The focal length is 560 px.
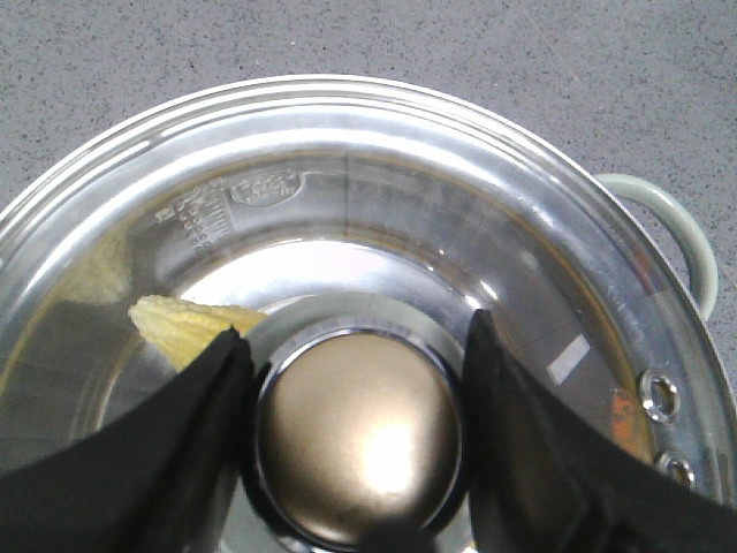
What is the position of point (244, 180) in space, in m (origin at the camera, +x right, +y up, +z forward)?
(-0.047, 0.027, 0.213)

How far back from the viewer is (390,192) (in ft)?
0.733

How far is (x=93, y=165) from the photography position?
0.185 meters

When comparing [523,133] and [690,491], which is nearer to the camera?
[690,491]

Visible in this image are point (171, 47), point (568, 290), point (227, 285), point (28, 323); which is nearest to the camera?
point (28, 323)

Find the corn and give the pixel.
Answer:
(184, 325)

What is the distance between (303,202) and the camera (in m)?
0.233

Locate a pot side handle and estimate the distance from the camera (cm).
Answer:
(679,229), 21.6 cm

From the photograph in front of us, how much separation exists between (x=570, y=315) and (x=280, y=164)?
0.392 feet

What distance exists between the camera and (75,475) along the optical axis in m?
0.067

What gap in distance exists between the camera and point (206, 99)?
7.70 inches

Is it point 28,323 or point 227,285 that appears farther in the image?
point 227,285

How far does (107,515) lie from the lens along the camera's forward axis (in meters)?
0.060

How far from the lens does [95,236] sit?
0.192 metres

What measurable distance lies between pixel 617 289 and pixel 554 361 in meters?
0.039

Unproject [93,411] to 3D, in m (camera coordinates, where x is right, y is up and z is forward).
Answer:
(-0.104, -0.061, 0.215)

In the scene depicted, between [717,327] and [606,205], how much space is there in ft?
0.655

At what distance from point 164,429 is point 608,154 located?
353 mm

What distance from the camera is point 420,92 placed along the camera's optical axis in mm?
200
